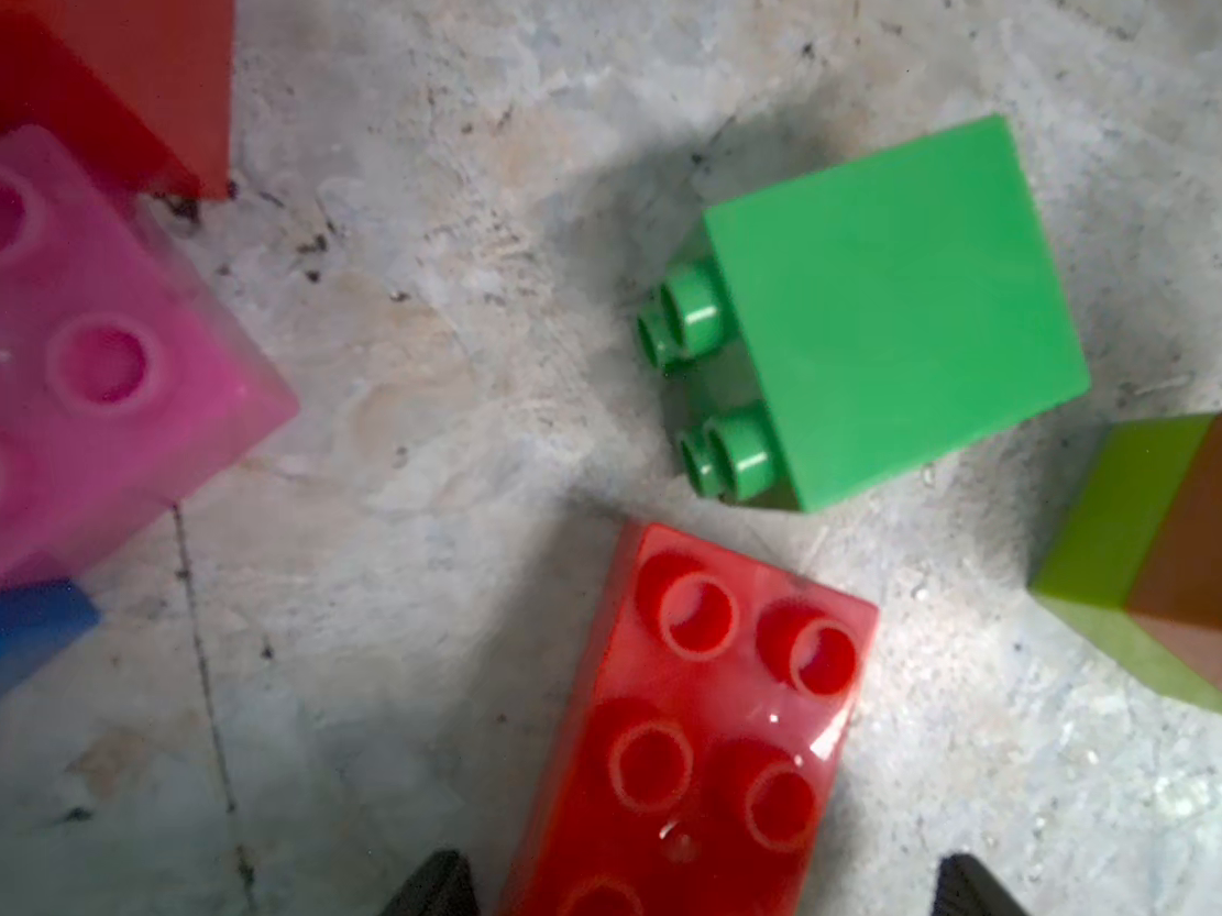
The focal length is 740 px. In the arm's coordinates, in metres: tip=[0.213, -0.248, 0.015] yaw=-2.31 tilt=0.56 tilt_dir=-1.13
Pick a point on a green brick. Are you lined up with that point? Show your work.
Green brick: at (854, 326)
Spot straight below the gripper: (705, 875)
Gap right in the image ≈ 0.011 m
Gap up in the image ≈ 0.062 m
Image right, in the arm's axes = (cos(yaw), sin(yaw)) = (cos(-2.31), sin(-2.31)) = (-0.674, -0.739)
Image up, in the arm's axes = (-sin(yaw), cos(yaw)) = (0.739, -0.674)
Move = gap right × image right + gap up × image up = 0.011 × (-0.674, -0.739) + 0.062 × (0.739, -0.674) = (0.038, -0.050) m
New position = tip + move = (0.213, -0.248) + (0.038, -0.050) = (0.251, -0.298) m
Distance to move = √(0.038² + (-0.050)²) = 0.063 m
Lined up (within 0.02 m)? 0.063 ≥ 0.02, so no
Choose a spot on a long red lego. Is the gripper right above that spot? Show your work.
Long red lego: at (700, 738)
Spot straight below the gripper: (705, 875)
Gap right in the image ≈ -0.003 m
Gap up in the image ≈ 0.019 m
Image right, in the arm's axes = (cos(yaw), sin(yaw)) = (cos(-2.31), sin(-2.31)) = (-0.674, -0.739)
Image up, in the arm's axes = (-sin(yaw), cos(yaw)) = (0.739, -0.674)
Move = gap right × image right + gap up × image up = -0.003 × (-0.674, -0.739) + 0.019 × (0.739, -0.674) = (0.016, -0.011) m
New position = tip + move = (0.213, -0.248) + (0.016, -0.011) = (0.229, -0.259) m
Distance to move = √(0.016² + (-0.011)²) = 0.019 m
Lined up (within 0.02 m)? 0.019 < 0.02, so yes
